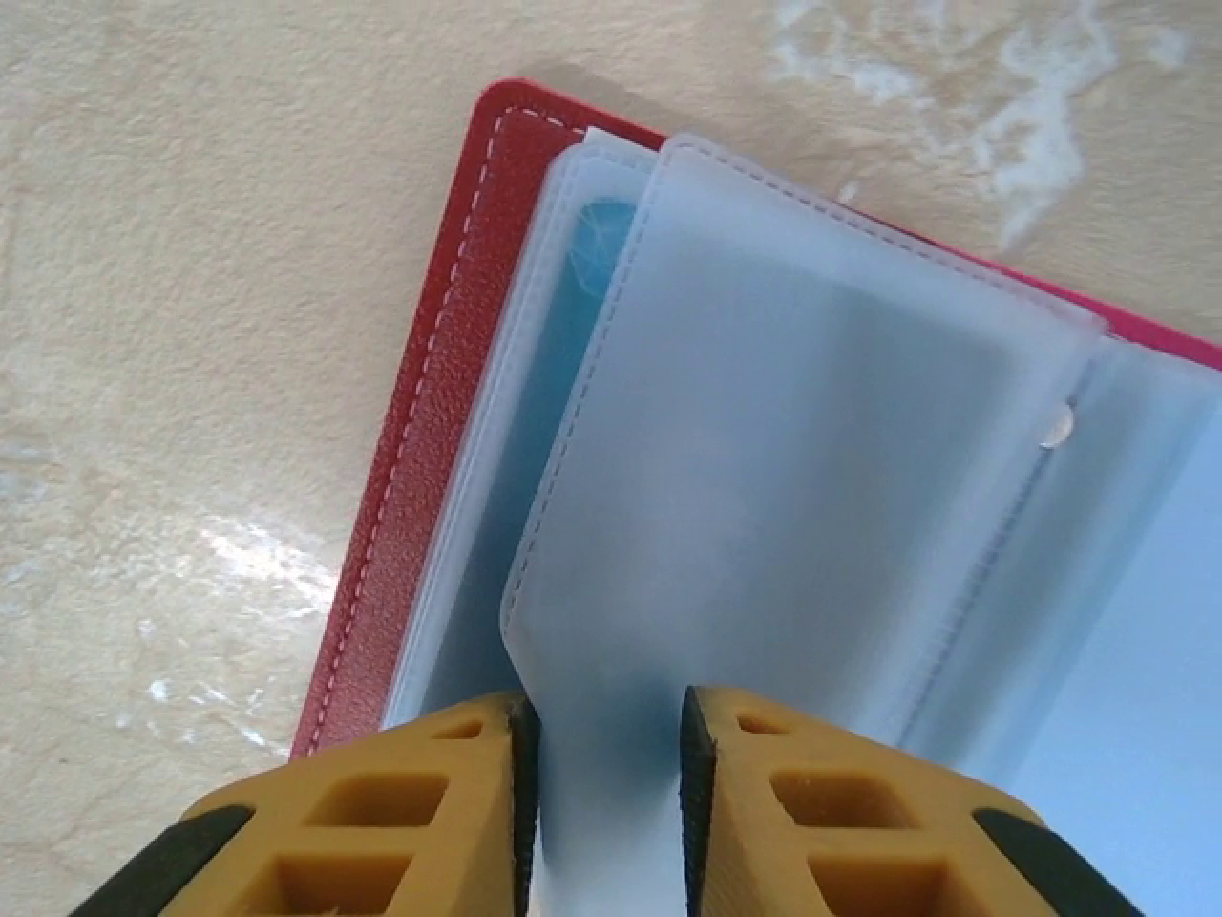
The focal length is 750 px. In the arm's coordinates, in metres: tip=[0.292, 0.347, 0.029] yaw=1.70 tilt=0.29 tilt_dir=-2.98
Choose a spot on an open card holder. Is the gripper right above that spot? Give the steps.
Open card holder: pixel (440, 421)
Spot straight below the gripper: (612, 706)
Error right in the image ≈ -0.022 m
Error up in the image ≈ 0.037 m
Image right, in the arm's axes = (cos(yaw), sin(yaw)) = (cos(1.70), sin(1.70)) = (-0.129, 0.992)
Image up, in the arm's axes = (-sin(yaw), cos(yaw)) = (-0.992, -0.129)
Move = error right × image right + error up × image up = -0.022 × (-0.129, 0.992) + 0.037 × (-0.992, -0.129) = (-0.034, -0.027) m
Target = tip + move = (0.292, 0.347) + (-0.034, -0.027) = (0.258, 0.320) m
Distance to move = √((-0.034)² + (-0.027)²) = 0.043 m
Lined up (within 0.02 m)? 0.043 ≥ 0.02, so no
